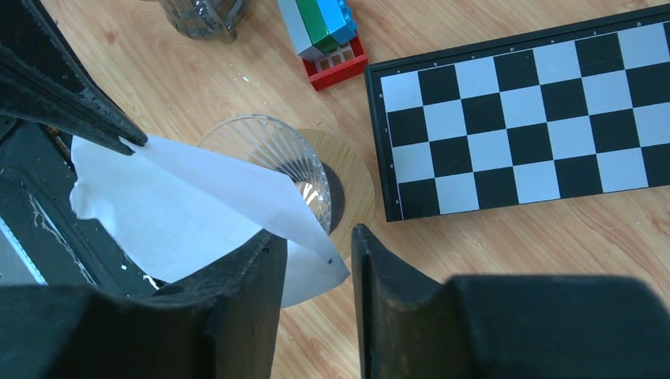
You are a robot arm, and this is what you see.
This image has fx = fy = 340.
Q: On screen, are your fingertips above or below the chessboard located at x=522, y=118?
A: below
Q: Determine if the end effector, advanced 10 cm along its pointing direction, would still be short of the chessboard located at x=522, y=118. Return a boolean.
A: true
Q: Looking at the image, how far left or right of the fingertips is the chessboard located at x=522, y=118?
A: right by 18.3 cm
